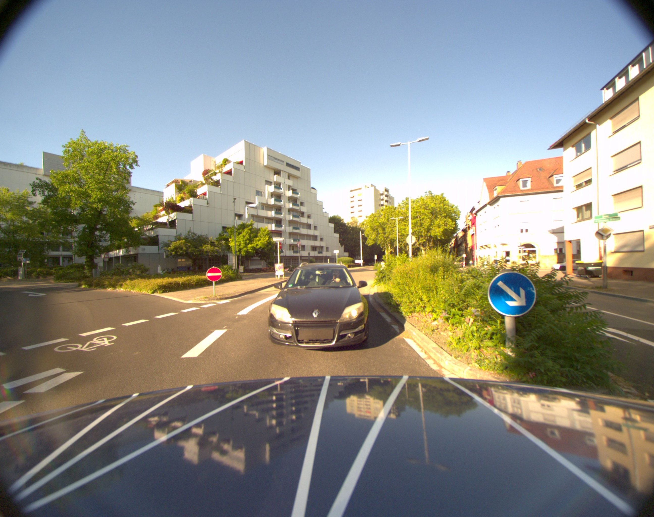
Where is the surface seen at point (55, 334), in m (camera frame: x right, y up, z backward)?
(-6.69, -1.81, -5.63)

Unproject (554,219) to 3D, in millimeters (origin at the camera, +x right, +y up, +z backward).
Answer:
(33719, 6212, -34262)

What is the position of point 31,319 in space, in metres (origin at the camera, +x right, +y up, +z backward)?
(-9.51, -1.88, -7.36)

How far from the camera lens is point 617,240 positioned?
1598 centimetres

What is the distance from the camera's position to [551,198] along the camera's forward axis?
3429 centimetres

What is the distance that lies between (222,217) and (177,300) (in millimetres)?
35208

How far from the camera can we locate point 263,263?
48.6 metres

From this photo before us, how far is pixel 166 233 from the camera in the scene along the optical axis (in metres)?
35.0

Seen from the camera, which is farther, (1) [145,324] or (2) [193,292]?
(2) [193,292]

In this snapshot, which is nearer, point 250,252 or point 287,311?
point 287,311

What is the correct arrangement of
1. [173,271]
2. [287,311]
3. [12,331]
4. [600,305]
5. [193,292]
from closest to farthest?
[287,311], [12,331], [600,305], [193,292], [173,271]

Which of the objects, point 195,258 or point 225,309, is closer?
point 225,309

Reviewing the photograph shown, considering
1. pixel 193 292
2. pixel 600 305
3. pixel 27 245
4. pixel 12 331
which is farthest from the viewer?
pixel 27 245

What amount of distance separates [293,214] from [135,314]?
47.0 meters

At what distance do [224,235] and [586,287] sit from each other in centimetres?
4275

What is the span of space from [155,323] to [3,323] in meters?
5.01

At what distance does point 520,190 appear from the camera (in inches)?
1396

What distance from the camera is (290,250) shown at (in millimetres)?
53269

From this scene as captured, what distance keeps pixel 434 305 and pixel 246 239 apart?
3388 centimetres

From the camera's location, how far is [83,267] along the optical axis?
32920 millimetres

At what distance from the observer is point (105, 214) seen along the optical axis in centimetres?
2955

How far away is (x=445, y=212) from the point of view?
43010mm

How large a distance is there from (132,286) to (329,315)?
1486 centimetres
